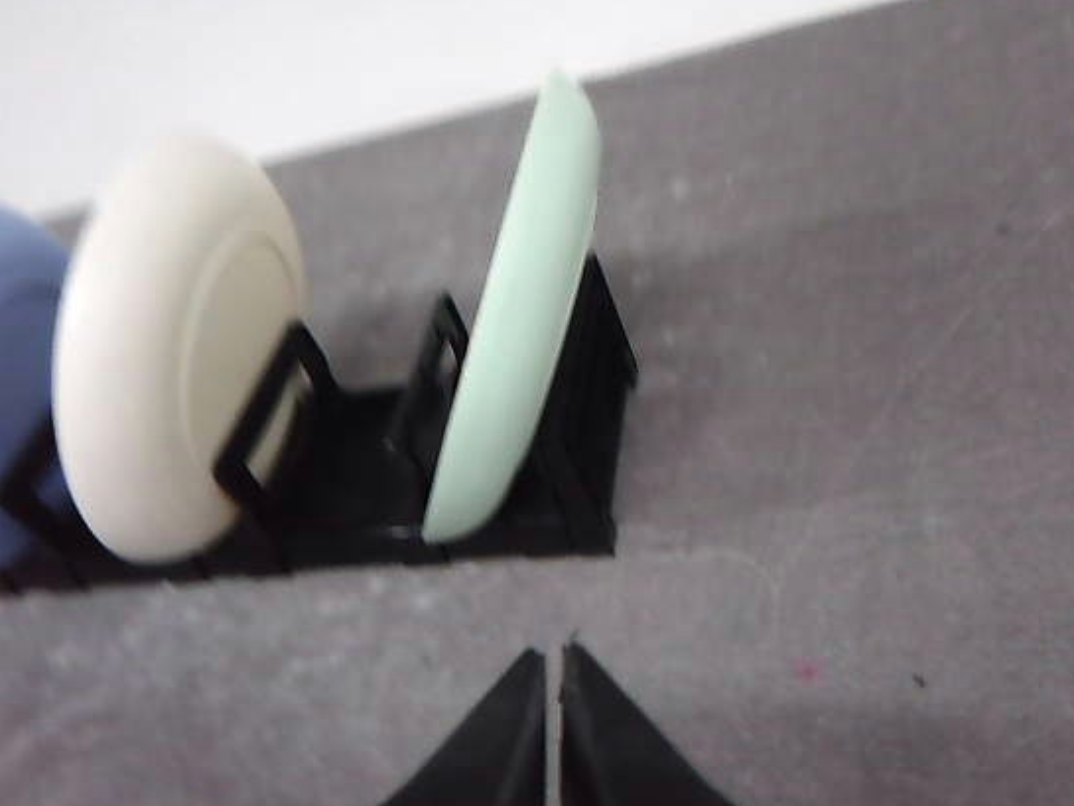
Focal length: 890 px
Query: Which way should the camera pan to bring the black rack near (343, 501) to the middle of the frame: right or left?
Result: left
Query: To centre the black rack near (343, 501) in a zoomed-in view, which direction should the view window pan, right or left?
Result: left
